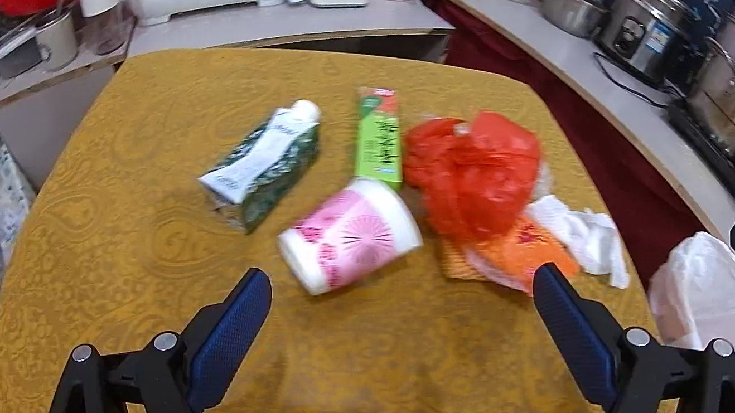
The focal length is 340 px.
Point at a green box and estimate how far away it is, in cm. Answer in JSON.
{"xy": [380, 137], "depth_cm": 33.5}
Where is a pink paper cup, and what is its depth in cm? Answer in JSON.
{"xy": [351, 237], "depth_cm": 22.8}
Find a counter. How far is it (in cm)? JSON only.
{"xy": [538, 31], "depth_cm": 72.7}
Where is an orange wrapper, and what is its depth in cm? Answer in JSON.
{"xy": [516, 254], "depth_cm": 25.9}
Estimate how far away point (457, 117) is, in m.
0.440
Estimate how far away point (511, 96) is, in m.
0.520
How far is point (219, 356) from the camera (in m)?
0.072
